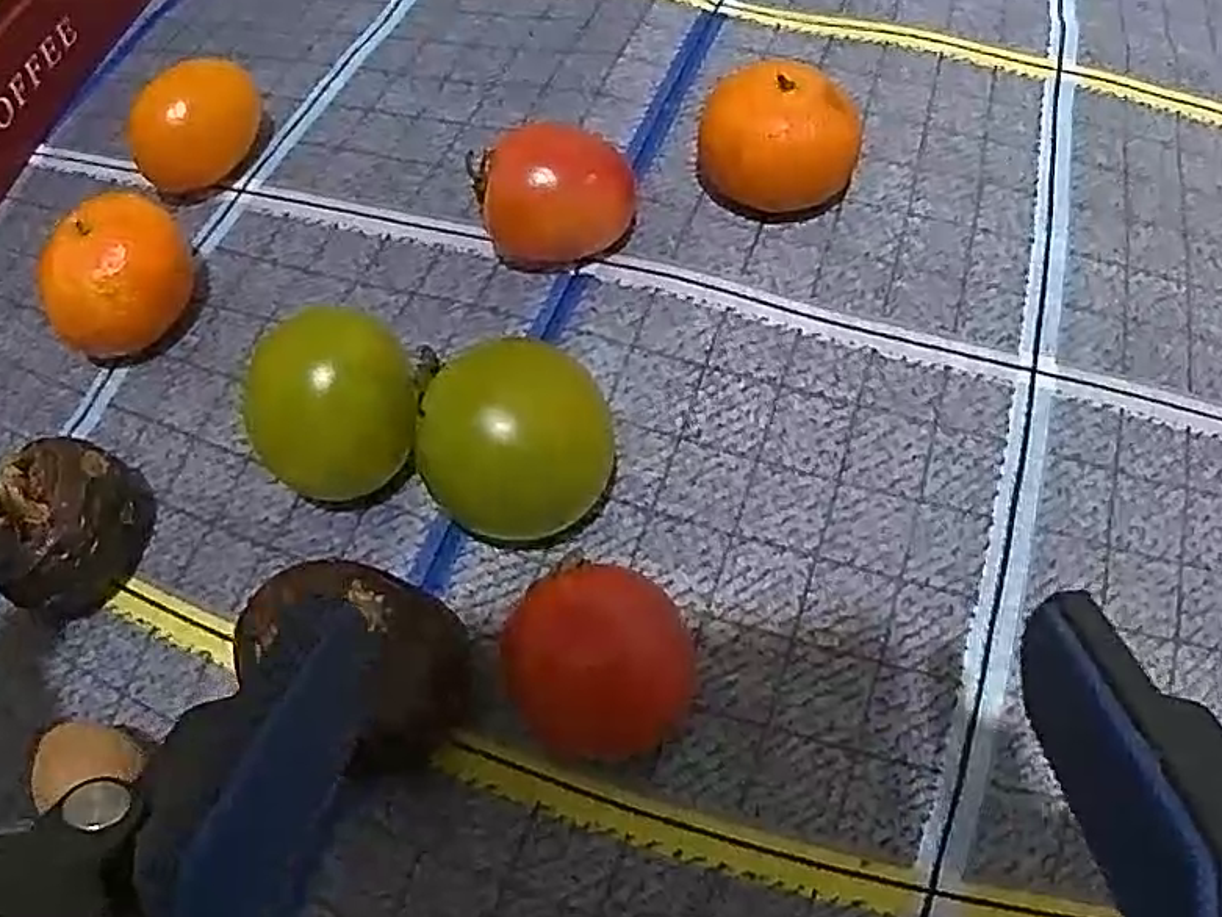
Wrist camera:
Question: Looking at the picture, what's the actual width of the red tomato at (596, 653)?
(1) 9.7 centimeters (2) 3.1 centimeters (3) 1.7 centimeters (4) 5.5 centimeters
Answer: (2) 3.1 centimeters

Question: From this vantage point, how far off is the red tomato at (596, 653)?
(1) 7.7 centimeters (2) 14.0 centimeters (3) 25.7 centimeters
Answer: (2) 14.0 centimeters

